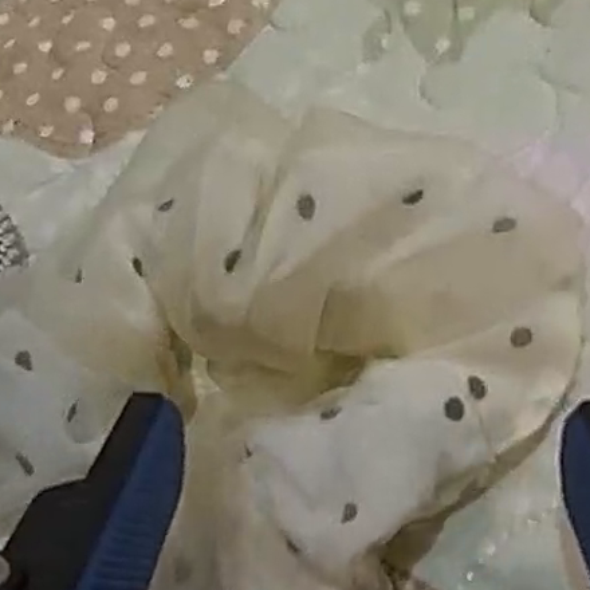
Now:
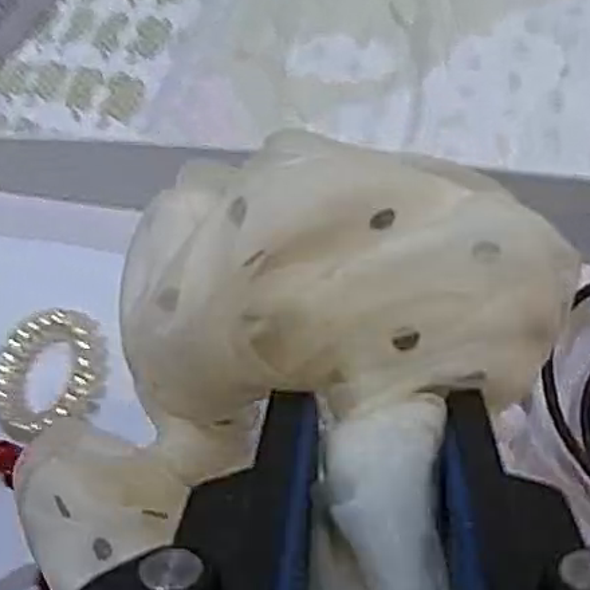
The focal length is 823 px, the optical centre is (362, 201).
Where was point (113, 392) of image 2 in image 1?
out of view
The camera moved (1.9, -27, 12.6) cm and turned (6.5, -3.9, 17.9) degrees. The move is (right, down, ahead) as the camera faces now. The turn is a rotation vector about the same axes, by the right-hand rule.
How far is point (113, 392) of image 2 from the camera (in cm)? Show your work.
Same point in image 1: out of view, so can't triangulate
Depth ≈ 21.7 cm
